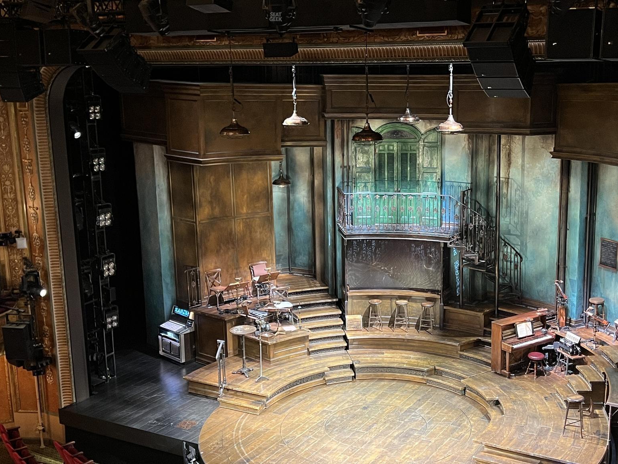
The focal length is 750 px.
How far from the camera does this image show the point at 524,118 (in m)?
12.2

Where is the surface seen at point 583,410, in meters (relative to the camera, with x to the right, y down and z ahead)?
(3.85, 2.51, 10.23)

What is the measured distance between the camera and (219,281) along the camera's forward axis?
1434cm

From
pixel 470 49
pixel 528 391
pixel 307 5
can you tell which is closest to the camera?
pixel 470 49

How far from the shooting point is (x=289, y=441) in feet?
35.8

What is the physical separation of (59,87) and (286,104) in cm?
407

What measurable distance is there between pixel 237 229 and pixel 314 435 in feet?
16.1

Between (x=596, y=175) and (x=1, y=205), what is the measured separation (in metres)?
9.64

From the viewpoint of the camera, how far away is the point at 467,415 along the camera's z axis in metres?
11.6

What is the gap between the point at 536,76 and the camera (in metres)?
12.0

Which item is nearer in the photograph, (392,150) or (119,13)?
(119,13)

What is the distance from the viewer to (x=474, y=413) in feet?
38.0

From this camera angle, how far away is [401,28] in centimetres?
842

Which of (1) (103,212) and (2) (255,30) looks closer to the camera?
(2) (255,30)

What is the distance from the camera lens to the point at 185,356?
45.6 ft

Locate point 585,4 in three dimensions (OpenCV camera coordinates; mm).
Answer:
(2841, -2345, 7490)

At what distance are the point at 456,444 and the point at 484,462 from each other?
2.65ft

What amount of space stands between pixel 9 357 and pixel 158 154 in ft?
14.8

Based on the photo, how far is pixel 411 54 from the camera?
9331mm

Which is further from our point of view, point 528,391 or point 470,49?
point 528,391

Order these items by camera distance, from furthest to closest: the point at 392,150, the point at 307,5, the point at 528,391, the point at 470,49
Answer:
the point at 392,150
the point at 528,391
the point at 307,5
the point at 470,49

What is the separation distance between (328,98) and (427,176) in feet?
8.12

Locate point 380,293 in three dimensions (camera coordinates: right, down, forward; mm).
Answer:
(1391, 1180, 14395)
